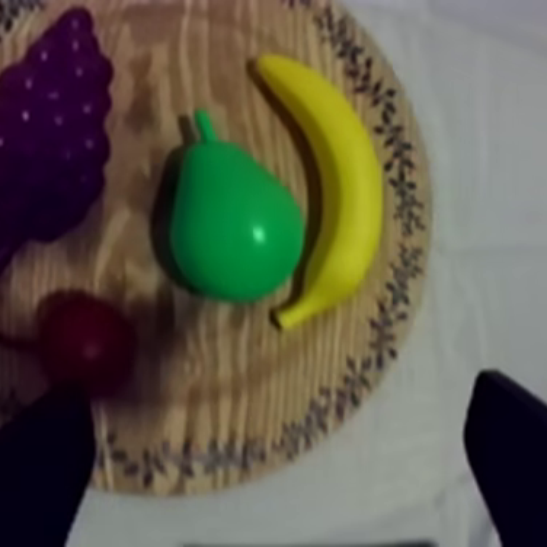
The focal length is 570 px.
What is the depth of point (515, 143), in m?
0.428
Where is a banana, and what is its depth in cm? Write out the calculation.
Pixel: (333, 175)
Opposite edges: (316, 72), (333, 307)
Apparent span = √((333 − 316)² + (307 − 72)²) = 236 px
True span ≈ 13.6 cm
Distance from the camera = focal length × true span ÷ apparent span = 570 × 13.6 ÷ 236 = 32.8 cm
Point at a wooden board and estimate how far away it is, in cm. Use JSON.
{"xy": [153, 60], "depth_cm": 30.1}
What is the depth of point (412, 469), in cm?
37.6
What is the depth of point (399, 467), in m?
0.372
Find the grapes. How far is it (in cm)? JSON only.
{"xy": [35, 137], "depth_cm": 22.7}
